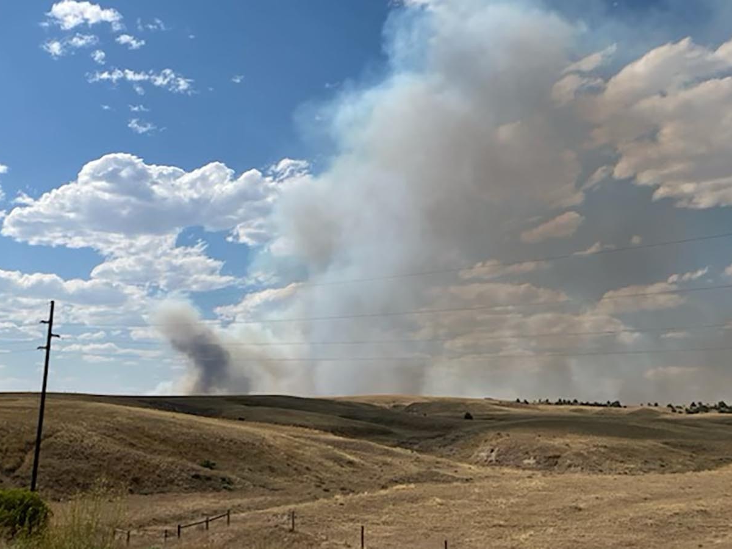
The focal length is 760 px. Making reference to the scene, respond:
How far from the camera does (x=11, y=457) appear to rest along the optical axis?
53.1 m

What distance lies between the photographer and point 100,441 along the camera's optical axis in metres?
57.9

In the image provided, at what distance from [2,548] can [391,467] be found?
178ft

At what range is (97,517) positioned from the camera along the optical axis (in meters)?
12.8

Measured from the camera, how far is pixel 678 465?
2933 inches

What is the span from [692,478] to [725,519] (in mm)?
23078

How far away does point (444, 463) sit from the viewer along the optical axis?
73129 mm

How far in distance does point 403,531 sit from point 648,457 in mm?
48548

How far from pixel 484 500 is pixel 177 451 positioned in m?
25.8

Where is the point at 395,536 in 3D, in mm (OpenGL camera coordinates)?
(1406, -12525, -36087)

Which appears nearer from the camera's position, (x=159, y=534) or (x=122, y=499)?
(x=122, y=499)

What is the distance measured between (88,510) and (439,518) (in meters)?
31.2

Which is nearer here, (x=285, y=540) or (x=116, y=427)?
(x=285, y=540)

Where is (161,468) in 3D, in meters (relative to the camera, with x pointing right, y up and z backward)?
(-14.95, -14.16, -54.88)

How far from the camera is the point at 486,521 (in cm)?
4020

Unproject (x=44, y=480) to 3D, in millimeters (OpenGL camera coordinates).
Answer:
(-21262, -13640, -49624)

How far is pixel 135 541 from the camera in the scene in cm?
3181

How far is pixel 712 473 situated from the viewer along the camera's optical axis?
66.9 metres

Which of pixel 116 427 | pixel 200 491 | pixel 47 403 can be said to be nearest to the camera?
pixel 200 491

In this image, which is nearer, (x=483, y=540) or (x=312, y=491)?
(x=483, y=540)

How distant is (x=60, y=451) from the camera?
5476 cm

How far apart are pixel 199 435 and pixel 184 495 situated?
1630 centimetres

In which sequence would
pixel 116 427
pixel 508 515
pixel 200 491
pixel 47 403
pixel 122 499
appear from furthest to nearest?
1. pixel 47 403
2. pixel 116 427
3. pixel 200 491
4. pixel 508 515
5. pixel 122 499
